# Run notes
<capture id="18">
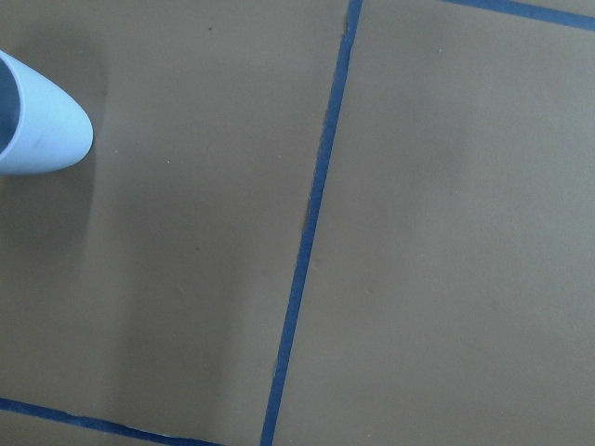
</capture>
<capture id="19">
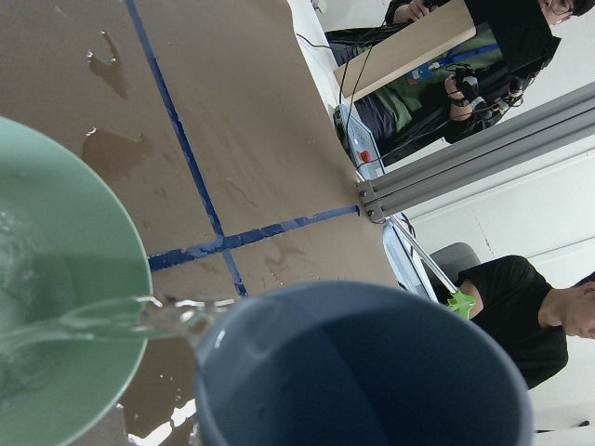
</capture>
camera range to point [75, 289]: 7.5in.
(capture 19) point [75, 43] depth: 10.6in.
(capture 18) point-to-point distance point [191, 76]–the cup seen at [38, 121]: 4.8in.
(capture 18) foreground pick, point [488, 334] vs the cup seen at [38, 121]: The cup seen at [38, 121].
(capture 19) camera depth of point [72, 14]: 10.9in.
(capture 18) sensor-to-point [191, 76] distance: 13.5in.
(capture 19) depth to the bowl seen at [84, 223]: 7.7in.
